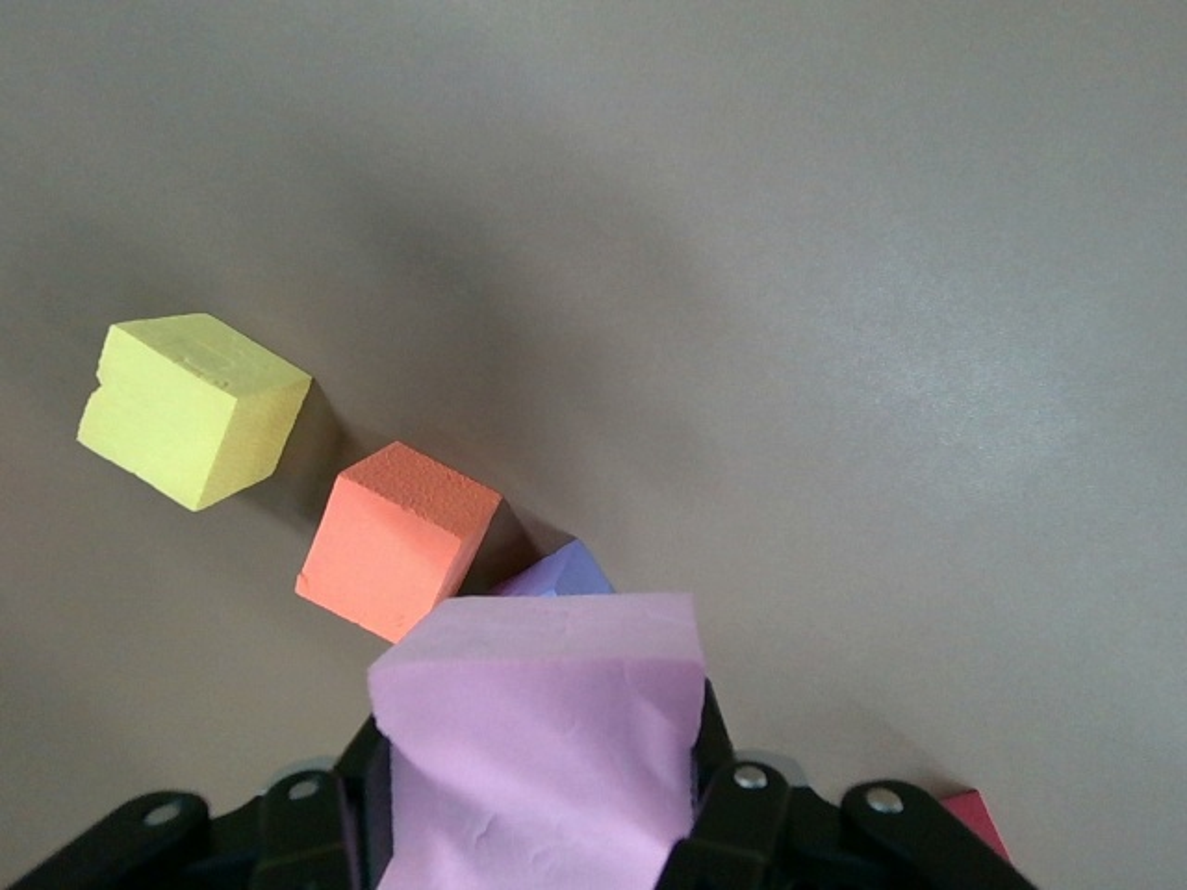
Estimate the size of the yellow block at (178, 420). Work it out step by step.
Physical size: about 8.1 cm
Endpoints: (143, 479), (234, 330)
Size in the image = sqrt((234 - 143)^2 + (479 - 330)^2) = 175 px
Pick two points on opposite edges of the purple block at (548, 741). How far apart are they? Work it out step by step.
Physical size: about 5.5 cm
Endpoints: (392, 741), (692, 741)
Size in the image = 692 - 392 = 300 px
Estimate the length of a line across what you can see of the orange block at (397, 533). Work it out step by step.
Physical size: about 8.0 cm
Endpoints: (354, 620), (434, 461)
Size in the image = sqrt((434 - 354)^2 + (620 - 461)^2) = 178 px
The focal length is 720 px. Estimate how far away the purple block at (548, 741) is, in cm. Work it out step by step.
Distance from the camera = focal length * physical size / size in the image = 720 * 5.5 / 300 = 13.2 cm
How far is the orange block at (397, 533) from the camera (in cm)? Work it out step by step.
Distance from the camera = focal length * physical size / size in the image = 720 * 8.0 / 178 = 32.4 cm
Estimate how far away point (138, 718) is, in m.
0.419
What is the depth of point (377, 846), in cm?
12.4
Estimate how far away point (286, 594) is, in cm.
38.3
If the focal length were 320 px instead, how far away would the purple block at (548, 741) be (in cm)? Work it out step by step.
Distance from the camera = focal length * physical size / size in the image = 320 * 5.5 / 300 = 5.9 cm
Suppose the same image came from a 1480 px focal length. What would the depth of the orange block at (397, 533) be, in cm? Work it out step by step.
Distance from the camera = focal length * physical size / size in the image = 1480 * 8.0 / 178 = 66.5 cm
